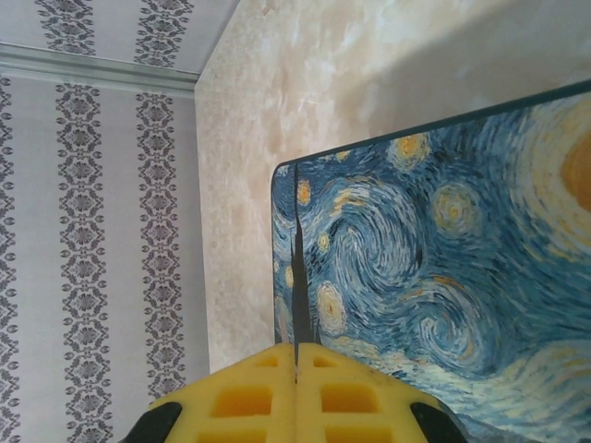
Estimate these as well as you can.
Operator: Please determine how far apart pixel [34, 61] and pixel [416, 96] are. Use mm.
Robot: 691 millimeters
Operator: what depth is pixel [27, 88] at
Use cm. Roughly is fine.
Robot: 63 centimeters
